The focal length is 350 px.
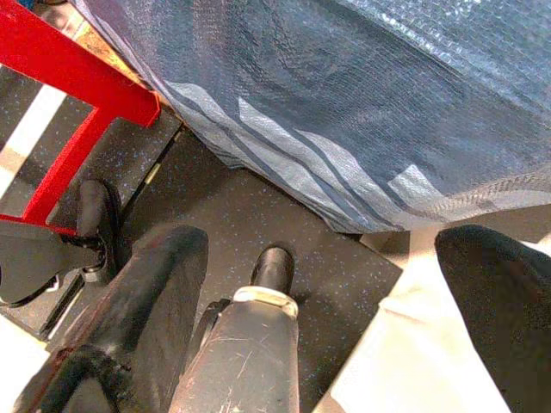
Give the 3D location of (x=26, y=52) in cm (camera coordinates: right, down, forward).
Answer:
(-26.1, -15.9, 36.4)

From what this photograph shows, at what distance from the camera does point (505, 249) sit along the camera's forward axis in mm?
76

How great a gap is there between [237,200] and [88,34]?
1.449ft

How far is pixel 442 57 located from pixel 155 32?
0.667 feet

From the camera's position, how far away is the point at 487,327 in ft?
0.268

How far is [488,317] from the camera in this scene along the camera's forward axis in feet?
0.266

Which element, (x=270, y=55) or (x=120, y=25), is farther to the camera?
(x=120, y=25)

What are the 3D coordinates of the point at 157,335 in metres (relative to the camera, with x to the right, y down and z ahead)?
(-0.022, 0.025, 0.065)

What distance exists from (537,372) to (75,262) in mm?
571

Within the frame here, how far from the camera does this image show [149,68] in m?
0.312

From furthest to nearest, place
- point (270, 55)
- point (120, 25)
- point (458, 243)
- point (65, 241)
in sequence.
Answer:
point (65, 241), point (120, 25), point (270, 55), point (458, 243)

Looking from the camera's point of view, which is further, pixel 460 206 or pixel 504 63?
pixel 460 206

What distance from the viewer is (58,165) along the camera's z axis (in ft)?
1.687

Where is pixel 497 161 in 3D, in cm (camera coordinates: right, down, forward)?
(11.3, -2.2, 17.7)

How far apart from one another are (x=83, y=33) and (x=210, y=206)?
43.2 cm

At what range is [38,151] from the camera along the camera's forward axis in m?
0.634

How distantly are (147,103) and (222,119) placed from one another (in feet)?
1.146

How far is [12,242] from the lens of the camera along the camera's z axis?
0.384m

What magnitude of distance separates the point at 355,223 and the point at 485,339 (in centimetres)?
31.9

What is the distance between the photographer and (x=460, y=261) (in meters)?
0.092

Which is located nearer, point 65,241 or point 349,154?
point 349,154

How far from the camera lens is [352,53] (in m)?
0.162

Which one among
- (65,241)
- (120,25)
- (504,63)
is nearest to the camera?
(504,63)
